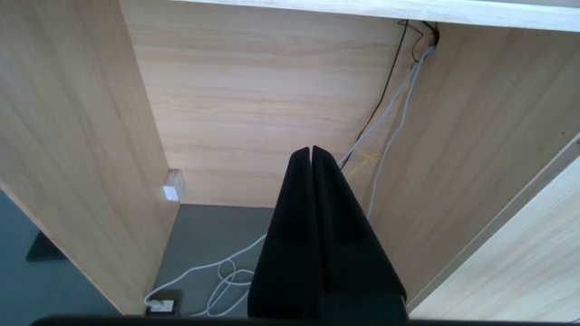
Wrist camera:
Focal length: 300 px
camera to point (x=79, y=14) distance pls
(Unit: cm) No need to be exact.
The camera is separated from point (x=79, y=14) by 56 cm.
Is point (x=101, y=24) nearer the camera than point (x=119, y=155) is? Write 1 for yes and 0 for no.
1
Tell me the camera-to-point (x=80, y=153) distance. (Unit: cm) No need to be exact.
The depth of point (x=80, y=153) is 59 cm.
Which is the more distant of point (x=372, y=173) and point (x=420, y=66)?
Comparing point (x=372, y=173) with point (x=420, y=66), the object at greater depth is point (x=372, y=173).
